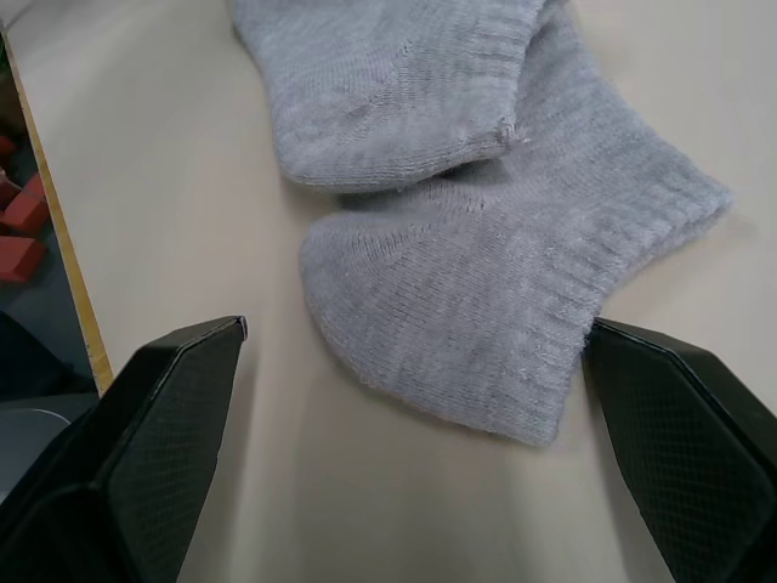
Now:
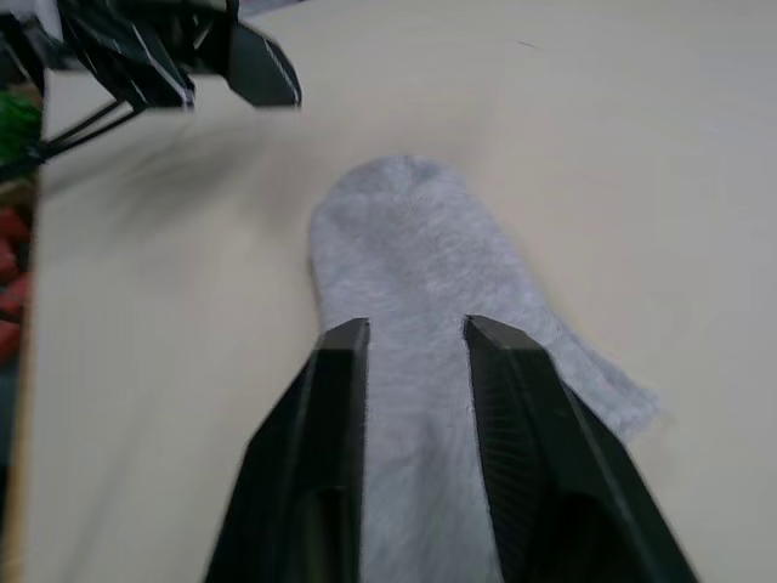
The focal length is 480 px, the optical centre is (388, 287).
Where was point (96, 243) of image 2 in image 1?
[79, 54]
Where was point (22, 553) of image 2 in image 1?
[100, 341]
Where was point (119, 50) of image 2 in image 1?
out of view
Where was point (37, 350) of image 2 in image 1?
[48, 166]
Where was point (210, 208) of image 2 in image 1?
out of view
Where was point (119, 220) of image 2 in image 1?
[98, 25]
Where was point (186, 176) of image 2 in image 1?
out of view
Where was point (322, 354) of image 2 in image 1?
on the gripper
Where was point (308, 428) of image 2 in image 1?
on the gripper
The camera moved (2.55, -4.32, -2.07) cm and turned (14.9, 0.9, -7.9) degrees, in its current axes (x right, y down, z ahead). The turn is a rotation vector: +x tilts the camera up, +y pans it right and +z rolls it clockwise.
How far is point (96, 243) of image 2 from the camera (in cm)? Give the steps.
Match in image 1: (79, 54)
Lens distortion: small
With the camera's turn undone = (79, 54) rotated by (-14.9, -0.9, 7.9) degrees = (122, 156)
Disparity in y = 156 - 243 = -87 px
Pixels from centre = 156 - 287 = -131 px
Depth = (focal length * move down - pixels from centre * move ahead) / disparity = (480 * (-4.32) - (-131) * (-2.07)) / (-87) = (-2073.6 - 271.17) / (-87) = -2344.77 / (-87) = 27.0 cm
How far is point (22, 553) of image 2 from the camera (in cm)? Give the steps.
Match in image 1: (100, 341)
Lens distortion: small
With the camera's turn undone = (100, 341) rotated by (-14.9, -0.9, 7.9) degrees = (59, 430)
Disparity in y = 430 - 553 = -123 px
Pixels from centre = 430 - 287 = 143 px
Depth = (focal length * move down - pixels from centre * move ahead) / disparity = (480 * (-4.32) - 143 * (-2.07)) / (-123) = (-2073.6 - (-296.01)) / (-123) = -1777.59 / (-123) = 14.5 cm
